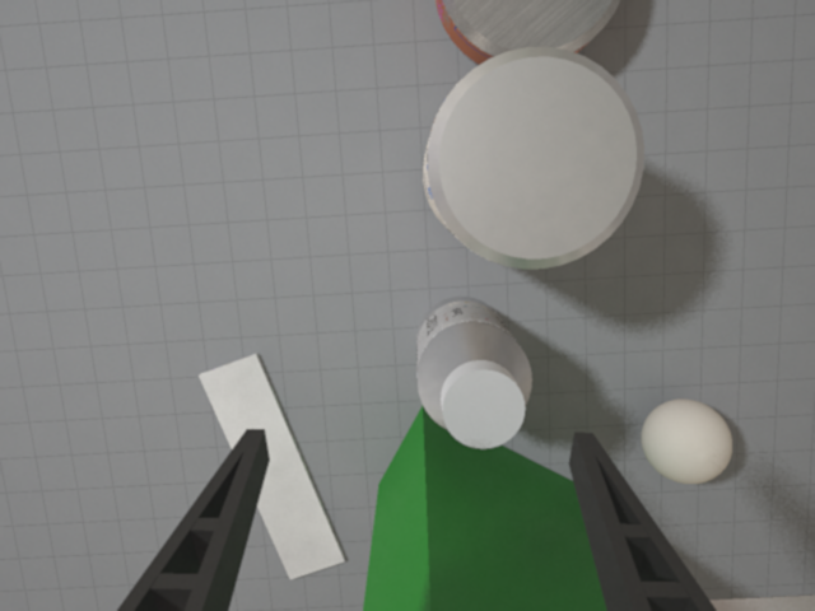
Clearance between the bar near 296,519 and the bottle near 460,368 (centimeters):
8
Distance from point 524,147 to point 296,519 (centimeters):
25
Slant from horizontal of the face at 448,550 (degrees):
90
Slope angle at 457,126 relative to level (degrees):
0
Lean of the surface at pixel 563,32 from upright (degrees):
90
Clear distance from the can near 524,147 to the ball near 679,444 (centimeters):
11
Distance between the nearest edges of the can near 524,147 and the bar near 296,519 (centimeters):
12
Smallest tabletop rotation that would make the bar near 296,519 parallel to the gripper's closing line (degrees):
69
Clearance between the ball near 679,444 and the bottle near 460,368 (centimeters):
8
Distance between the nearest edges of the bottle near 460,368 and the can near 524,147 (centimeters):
3
